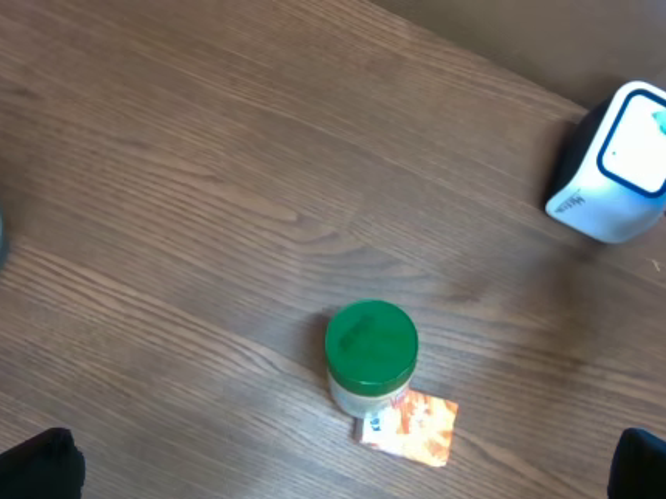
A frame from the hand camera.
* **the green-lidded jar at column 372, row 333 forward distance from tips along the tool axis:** 23.1 cm
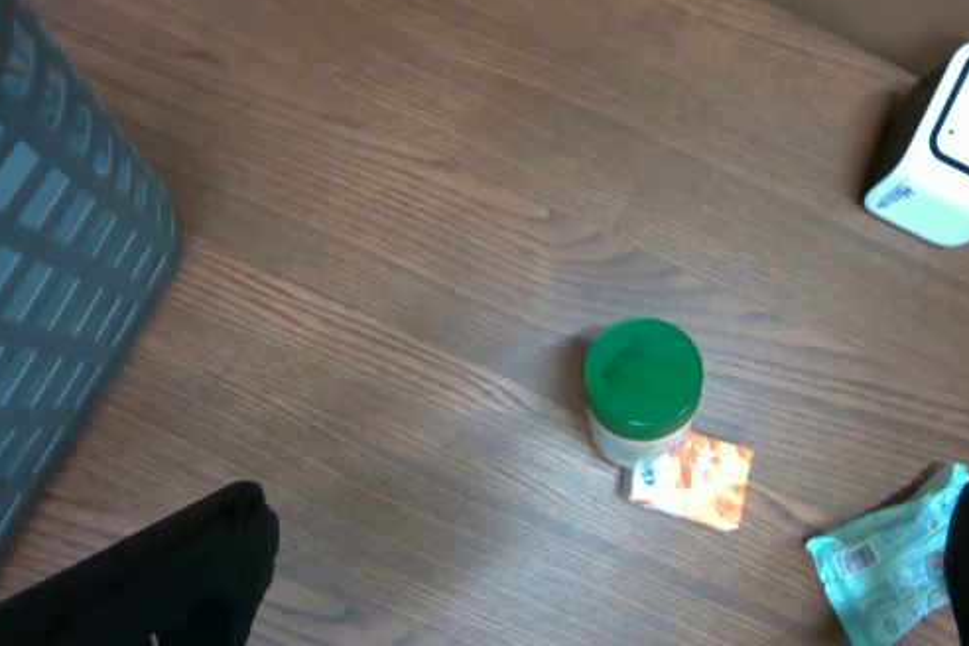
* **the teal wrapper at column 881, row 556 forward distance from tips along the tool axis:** 24.3 cm
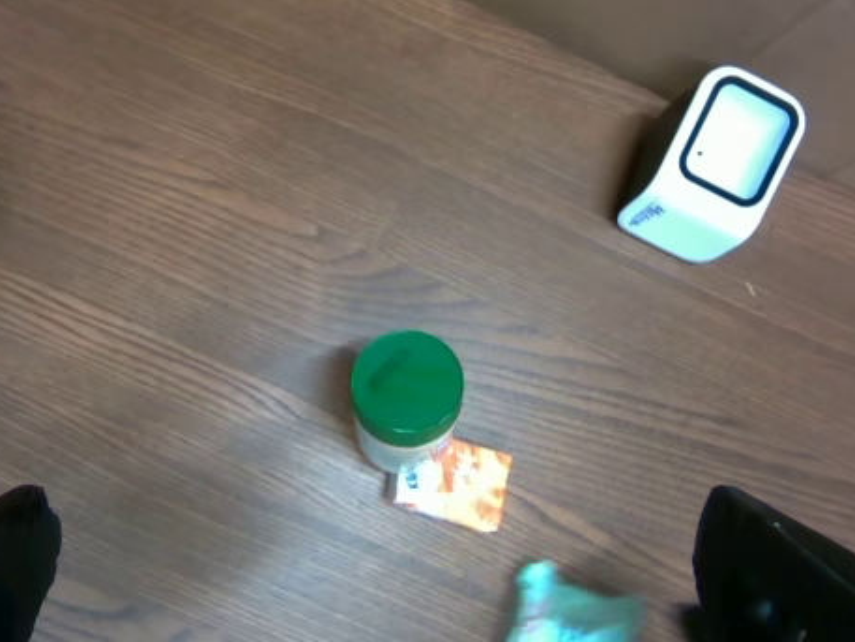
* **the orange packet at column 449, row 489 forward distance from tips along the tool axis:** 23.9 cm
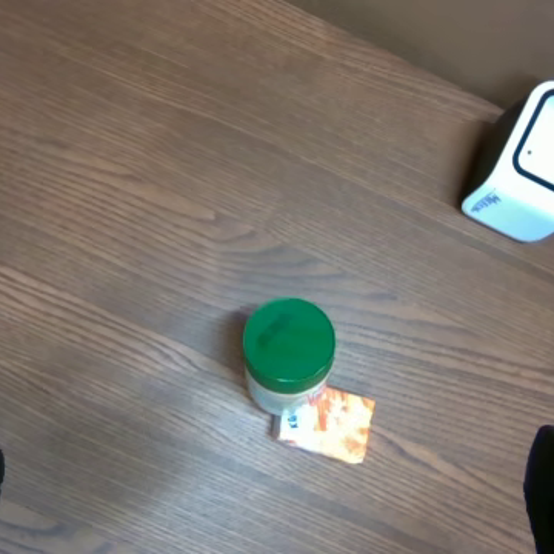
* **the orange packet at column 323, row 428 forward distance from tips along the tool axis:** 23.9 cm
